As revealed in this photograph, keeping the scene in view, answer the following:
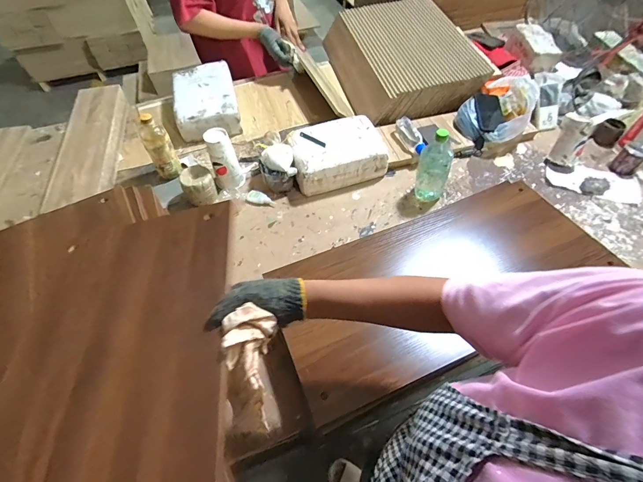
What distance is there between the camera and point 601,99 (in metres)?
1.156

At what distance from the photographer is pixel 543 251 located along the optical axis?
0.777 m

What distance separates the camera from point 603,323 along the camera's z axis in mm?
202

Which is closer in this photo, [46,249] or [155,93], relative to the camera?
[46,249]

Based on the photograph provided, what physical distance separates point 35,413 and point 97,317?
0.422 ft

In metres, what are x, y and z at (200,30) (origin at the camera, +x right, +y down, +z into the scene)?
(-0.425, -0.743, 1.159)

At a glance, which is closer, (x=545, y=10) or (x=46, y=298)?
(x=46, y=298)

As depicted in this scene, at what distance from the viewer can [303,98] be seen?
1223 millimetres

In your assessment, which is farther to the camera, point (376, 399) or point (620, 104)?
point (620, 104)

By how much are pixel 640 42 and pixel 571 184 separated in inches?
30.73

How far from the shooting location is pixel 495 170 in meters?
1.021

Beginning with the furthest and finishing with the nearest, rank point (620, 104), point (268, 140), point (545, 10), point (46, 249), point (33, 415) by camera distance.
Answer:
1. point (545, 10)
2. point (620, 104)
3. point (268, 140)
4. point (46, 249)
5. point (33, 415)

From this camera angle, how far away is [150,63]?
230.3 centimetres

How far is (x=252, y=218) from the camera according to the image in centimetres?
90.8

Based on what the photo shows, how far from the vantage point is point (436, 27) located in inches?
51.25

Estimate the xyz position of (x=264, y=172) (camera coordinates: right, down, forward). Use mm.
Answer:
(-161, -195, 933)

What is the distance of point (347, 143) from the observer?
3.115 feet

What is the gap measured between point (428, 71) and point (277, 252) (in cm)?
90.2

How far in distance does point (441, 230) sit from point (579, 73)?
1.029m

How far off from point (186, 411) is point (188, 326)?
0.338ft

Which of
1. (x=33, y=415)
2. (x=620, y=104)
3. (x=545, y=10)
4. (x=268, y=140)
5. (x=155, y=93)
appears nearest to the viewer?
(x=33, y=415)

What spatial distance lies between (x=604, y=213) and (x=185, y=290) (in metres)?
1.063

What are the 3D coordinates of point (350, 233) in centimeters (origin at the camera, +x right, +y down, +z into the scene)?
(7.7, -1.9, 87.5)
